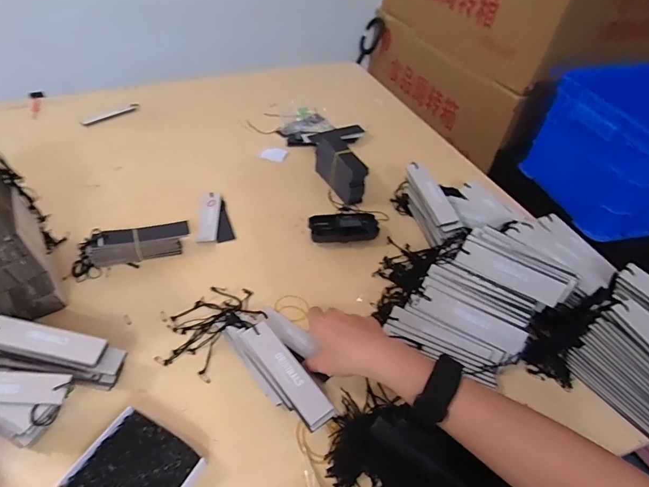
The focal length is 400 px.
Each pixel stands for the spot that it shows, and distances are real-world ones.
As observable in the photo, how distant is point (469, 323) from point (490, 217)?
21.6 cm

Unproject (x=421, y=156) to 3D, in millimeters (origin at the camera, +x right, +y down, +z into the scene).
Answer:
(190, -171, 836)

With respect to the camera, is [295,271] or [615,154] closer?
[295,271]

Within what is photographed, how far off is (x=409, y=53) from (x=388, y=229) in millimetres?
1023

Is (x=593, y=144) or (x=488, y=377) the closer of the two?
(x=488, y=377)

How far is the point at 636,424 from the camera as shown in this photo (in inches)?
18.10

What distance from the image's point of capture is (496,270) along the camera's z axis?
537 millimetres

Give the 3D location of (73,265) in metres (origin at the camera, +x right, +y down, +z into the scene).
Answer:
(-0.374, 0.034, 0.553)

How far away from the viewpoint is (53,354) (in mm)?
391

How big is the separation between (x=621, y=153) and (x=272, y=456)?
0.802 metres

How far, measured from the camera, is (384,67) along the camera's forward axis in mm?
1591

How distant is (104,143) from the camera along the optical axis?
2.553 feet

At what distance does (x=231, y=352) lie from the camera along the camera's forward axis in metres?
0.478

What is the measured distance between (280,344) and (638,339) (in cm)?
38.0

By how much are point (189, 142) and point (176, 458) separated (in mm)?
639

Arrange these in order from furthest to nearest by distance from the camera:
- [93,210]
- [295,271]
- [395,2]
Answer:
[395,2] → [93,210] → [295,271]

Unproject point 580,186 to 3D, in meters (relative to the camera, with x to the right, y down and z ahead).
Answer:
(0.554, -0.117, 0.943)

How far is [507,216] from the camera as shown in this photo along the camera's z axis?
66.0cm

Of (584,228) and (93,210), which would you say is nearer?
(93,210)

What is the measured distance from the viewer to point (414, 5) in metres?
1.386

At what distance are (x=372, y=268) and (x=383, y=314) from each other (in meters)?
0.081

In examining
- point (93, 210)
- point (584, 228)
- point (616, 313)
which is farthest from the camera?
point (584, 228)

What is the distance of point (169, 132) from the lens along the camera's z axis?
2.774 ft
